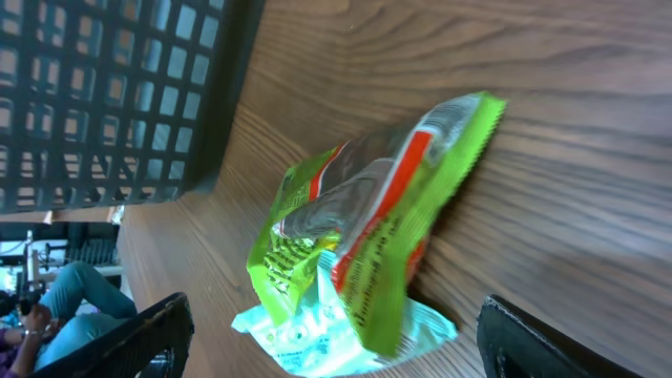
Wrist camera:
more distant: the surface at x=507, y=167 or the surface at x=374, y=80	the surface at x=374, y=80
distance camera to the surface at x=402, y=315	140 millimetres
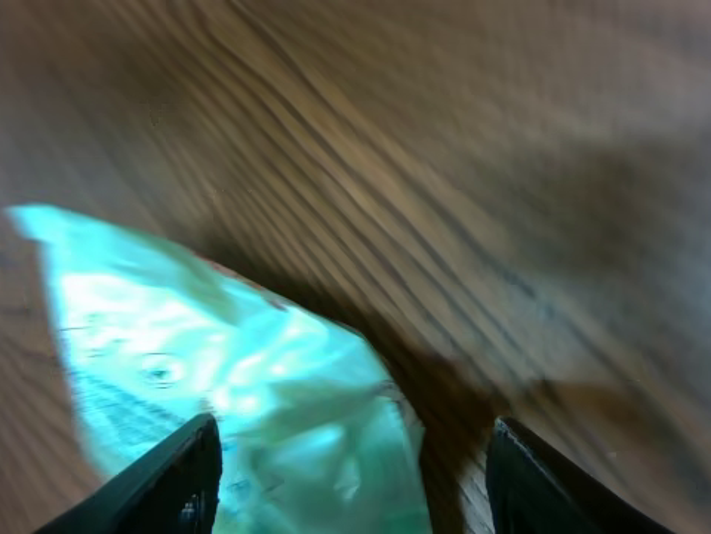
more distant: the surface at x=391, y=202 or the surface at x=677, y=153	the surface at x=391, y=202
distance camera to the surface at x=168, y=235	180 millimetres
